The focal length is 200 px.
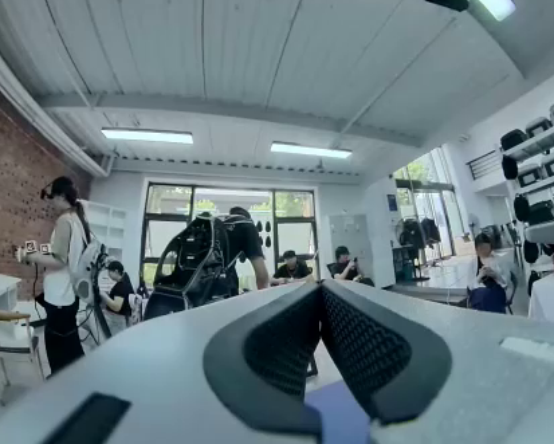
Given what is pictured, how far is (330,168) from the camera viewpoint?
15.309 ft

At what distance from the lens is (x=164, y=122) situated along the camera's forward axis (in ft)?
9.274

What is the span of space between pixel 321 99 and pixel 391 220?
423.8 centimetres

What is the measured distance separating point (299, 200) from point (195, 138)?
2.847m

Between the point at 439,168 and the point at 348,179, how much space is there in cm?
425.1

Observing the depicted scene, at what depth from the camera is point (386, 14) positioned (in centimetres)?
98.6

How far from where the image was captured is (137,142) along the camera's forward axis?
341.0 centimetres

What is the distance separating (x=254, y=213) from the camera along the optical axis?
4.830 meters

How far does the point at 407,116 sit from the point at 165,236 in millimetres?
5303

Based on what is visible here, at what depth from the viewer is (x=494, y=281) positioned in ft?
4.789

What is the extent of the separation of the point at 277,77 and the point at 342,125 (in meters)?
1.315

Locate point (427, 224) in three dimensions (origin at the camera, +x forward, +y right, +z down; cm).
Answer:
(504.0, 439.9, 27.3)

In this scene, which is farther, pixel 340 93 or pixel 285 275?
pixel 285 275

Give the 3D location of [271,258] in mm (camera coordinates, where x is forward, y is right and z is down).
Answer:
(4767, -130, 830)

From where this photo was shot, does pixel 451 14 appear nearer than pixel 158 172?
Yes

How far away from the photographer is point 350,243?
432.8 cm

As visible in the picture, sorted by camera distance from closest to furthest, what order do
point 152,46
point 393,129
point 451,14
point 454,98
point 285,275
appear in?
point 451,14 < point 152,46 < point 454,98 < point 393,129 < point 285,275

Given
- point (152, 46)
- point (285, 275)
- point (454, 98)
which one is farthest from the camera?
point (285, 275)

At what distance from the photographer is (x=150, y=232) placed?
4431 millimetres

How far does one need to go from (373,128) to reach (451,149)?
620.6 cm

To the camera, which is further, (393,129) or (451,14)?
(393,129)

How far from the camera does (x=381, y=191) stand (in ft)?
17.233

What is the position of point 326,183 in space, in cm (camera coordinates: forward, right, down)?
(505.9, 127.3, -99.2)
